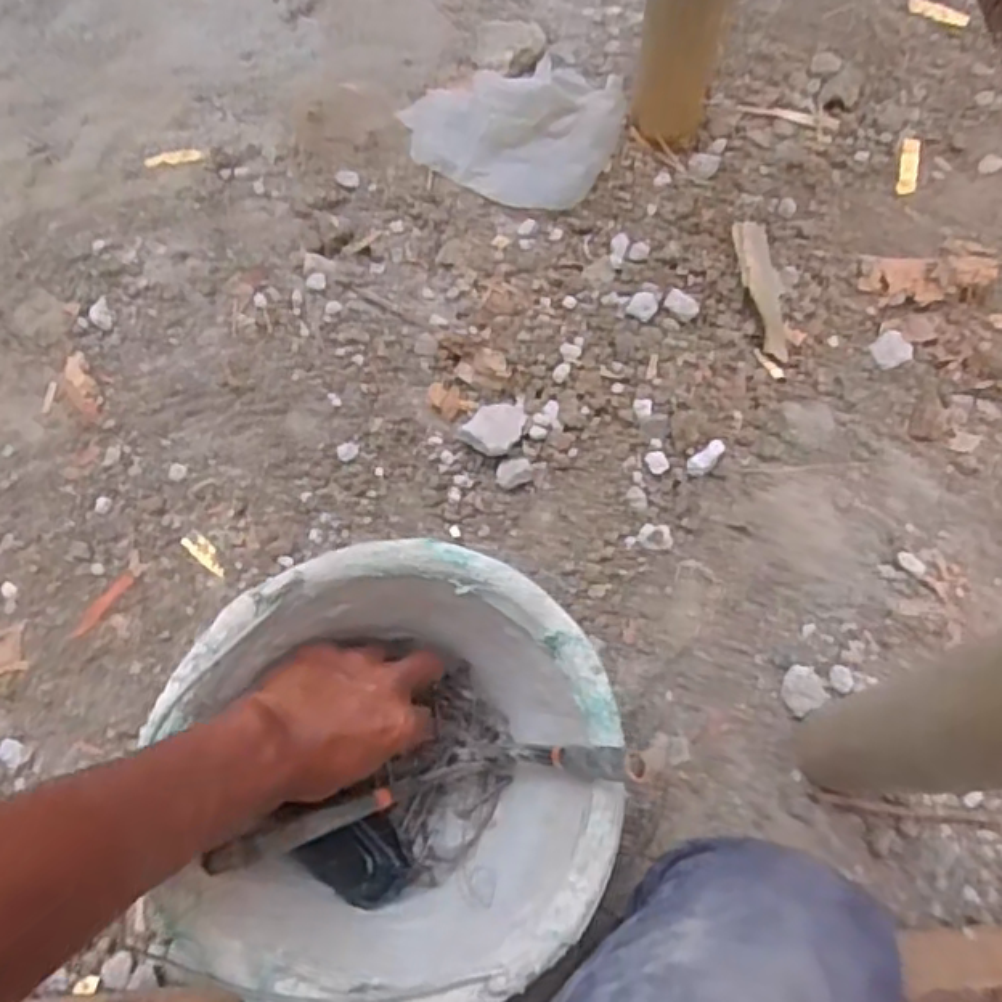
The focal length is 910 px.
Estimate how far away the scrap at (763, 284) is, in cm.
74.1
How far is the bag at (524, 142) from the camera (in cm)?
78.1
